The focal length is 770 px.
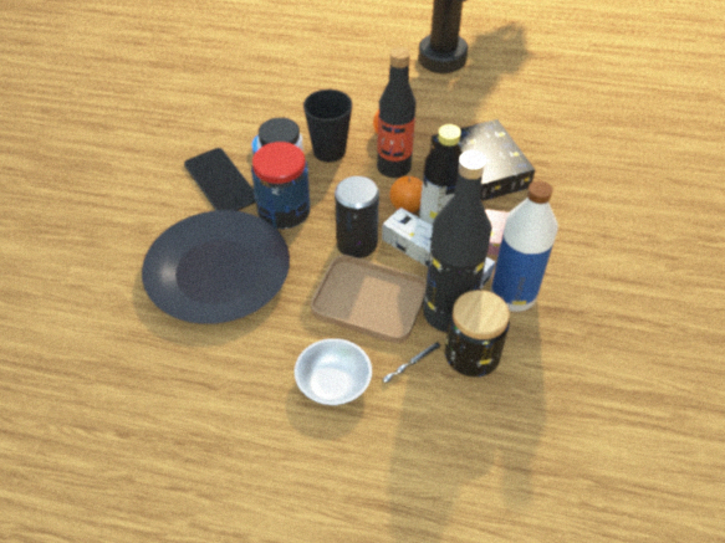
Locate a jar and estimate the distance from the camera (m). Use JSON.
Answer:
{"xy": [281, 184], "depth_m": 1.174}

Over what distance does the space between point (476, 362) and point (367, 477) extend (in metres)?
0.21

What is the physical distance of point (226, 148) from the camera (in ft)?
4.52

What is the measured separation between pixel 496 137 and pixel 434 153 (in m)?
0.24

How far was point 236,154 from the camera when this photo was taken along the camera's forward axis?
1368 millimetres

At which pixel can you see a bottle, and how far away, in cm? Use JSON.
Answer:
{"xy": [397, 118], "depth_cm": 123.0}

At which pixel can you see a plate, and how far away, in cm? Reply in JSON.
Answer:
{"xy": [215, 266], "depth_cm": 119.6}

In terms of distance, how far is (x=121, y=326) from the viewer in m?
1.13

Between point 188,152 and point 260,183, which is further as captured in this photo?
point 188,152

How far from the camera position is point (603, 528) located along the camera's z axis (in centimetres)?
94.3

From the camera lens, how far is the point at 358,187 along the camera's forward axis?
1142mm

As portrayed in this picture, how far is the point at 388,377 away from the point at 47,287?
0.55 meters

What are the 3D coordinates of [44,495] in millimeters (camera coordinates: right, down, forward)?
(-407, 287, 957)

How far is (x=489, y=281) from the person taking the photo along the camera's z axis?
118.6 cm

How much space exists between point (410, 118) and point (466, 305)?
36.7cm

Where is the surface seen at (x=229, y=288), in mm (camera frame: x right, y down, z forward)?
(-204, 27, 1168)

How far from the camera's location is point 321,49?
156.9cm

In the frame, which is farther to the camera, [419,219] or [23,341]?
[419,219]

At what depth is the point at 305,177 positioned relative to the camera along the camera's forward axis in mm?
1194

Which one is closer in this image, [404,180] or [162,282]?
[162,282]
